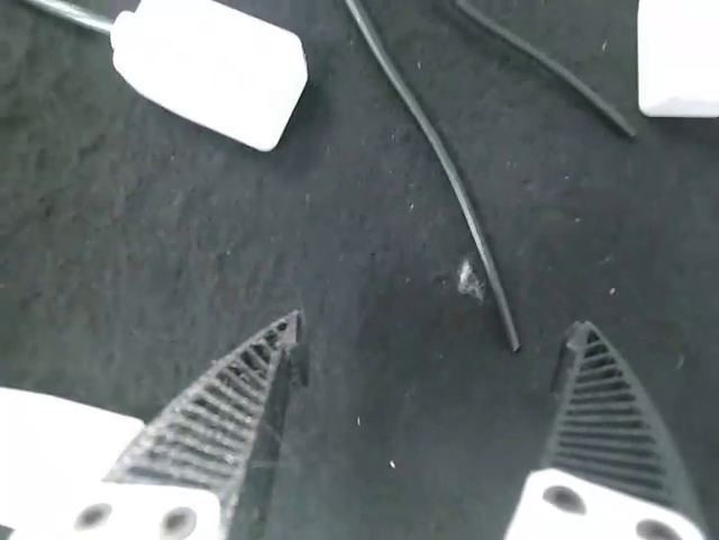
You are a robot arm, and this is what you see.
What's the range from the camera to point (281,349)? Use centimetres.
Close to 11.1 centimeters.

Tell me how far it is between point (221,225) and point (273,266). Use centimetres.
Roughly 2.1 centimeters.

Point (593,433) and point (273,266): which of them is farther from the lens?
Point (273,266), it's more distant.

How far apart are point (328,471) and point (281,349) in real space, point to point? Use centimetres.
roughly 6.3 centimeters

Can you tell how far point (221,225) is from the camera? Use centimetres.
About 16.0 centimeters from the camera.

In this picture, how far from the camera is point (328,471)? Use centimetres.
About 15.5 centimeters from the camera.

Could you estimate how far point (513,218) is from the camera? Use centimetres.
About 16.4 centimeters.

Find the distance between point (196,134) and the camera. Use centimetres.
16.2 centimeters, roughly.

